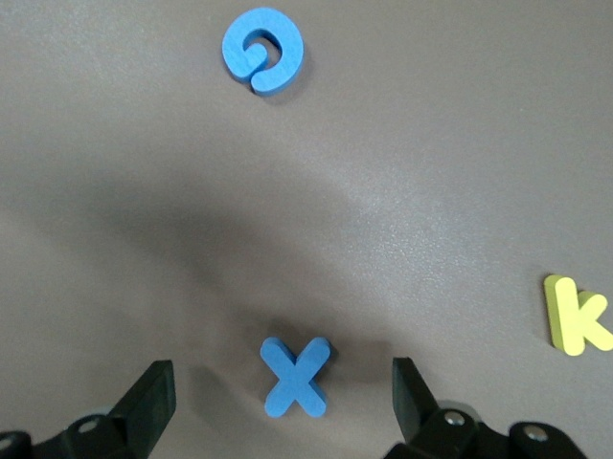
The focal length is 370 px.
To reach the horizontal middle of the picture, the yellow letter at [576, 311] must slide left.
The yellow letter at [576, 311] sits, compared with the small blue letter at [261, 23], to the right in the photo.
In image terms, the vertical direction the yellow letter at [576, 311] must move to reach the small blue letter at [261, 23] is up.
